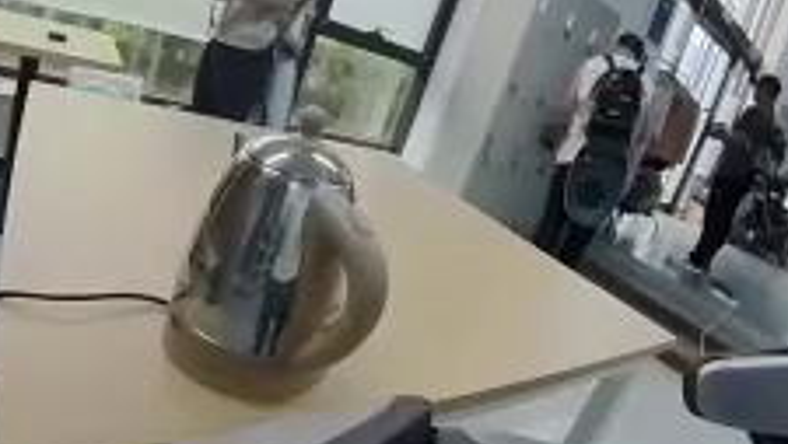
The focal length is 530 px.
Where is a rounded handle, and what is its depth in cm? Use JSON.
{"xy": [358, 246], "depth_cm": 36.7}
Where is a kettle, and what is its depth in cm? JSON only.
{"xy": [278, 291], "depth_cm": 40.8}
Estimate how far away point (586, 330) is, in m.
0.81
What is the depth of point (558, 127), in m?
3.42
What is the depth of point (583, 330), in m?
0.81
